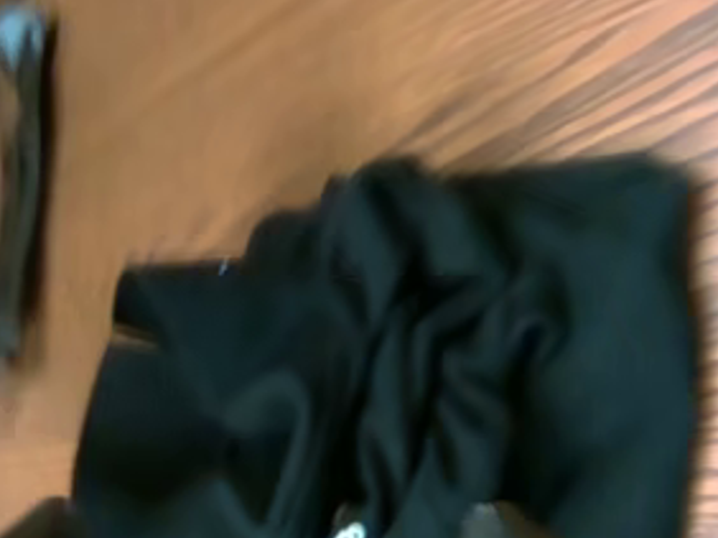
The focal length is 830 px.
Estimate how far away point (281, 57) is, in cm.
44.8
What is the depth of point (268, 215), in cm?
41.9
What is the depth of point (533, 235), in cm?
28.8
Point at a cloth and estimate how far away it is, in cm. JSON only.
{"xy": [401, 370], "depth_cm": 27.4}
